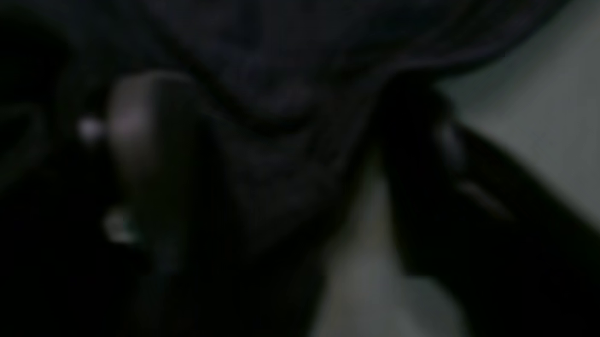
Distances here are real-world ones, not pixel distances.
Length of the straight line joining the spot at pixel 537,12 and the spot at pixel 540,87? 1.5 centimetres
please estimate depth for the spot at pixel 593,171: 10.0 centimetres
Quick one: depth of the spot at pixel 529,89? 9.7 centimetres
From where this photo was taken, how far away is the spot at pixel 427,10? 9.9 centimetres
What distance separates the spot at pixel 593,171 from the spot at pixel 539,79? 2.3 centimetres
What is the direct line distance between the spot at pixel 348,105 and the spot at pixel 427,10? 2.6 centimetres
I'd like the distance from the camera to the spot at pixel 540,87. 9.7 centimetres
